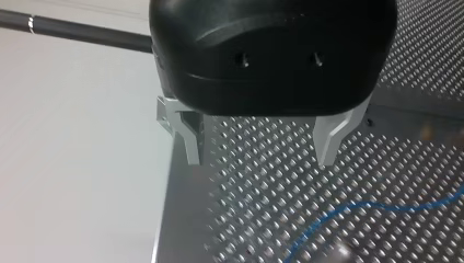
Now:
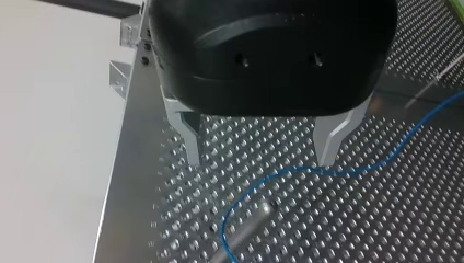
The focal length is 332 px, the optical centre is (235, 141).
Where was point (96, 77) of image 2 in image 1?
[144, 113]
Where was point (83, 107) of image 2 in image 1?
[132, 144]
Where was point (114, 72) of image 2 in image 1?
[161, 107]
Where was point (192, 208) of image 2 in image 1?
[245, 249]
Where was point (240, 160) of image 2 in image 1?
[292, 194]
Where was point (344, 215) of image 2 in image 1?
[413, 256]
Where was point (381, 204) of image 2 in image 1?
[453, 242]
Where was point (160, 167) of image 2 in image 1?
[209, 202]
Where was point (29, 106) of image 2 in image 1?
[80, 144]
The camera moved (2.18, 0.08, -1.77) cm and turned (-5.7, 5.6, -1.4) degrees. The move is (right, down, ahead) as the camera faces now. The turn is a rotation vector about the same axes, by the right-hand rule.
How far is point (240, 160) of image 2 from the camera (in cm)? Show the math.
Same point in image 1: (292, 194)
Lens distortion: small
With the camera's turn undone = (292, 194) rotated by (5.7, -5.6, 1.4) degrees = (258, 161)
Disparity in x = 258 − 240 = 18 px
Pixels from centre = 258 − 235 = 23 px
Depth = (focal length × move right − pixels from centre × move ahead) / disparity = (332 × 2.18 − 23 × (-1.77)) / 18 = (723.76 − (-40.71)) / 18 = 764.47 / 18 = 42.5 cm
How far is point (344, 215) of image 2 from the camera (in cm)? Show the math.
Same point in image 1: (413, 256)
Lens distortion: small
With the camera's turn undone = (413, 256) rotated by (5.7, -5.6, 1.4) degrees = (367, 220)
Disparity in x = 367 − 344 = 23 px
Pixels from centre = 367 − 235 = 132 px
Depth = (focal length × move right − pixels from centre × move ahead) / disparity = (332 × 2.18 − 132 × (-1.77)) / 23 = (723.76 − (-233.64)) / 23 = 957.4 / 23 = 41.6 cm
